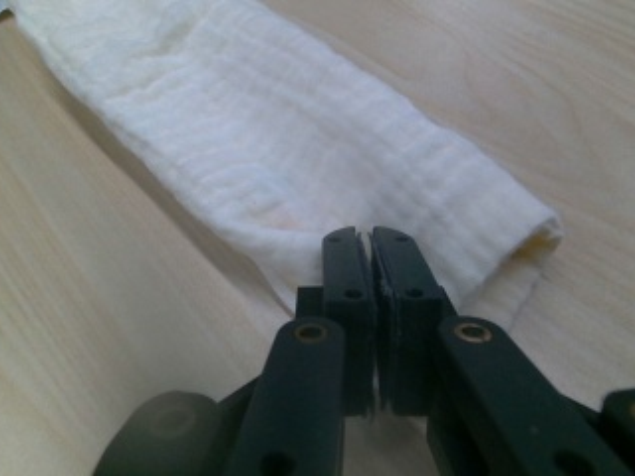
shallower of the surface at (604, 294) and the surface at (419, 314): The surface at (419, 314)
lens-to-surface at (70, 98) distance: 6.8 inches
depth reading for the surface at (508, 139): 5.3 inches
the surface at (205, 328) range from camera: 4.7 inches
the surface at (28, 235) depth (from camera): 5.6 inches
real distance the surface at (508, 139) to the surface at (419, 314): 3.4 inches
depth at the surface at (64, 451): 4.3 inches
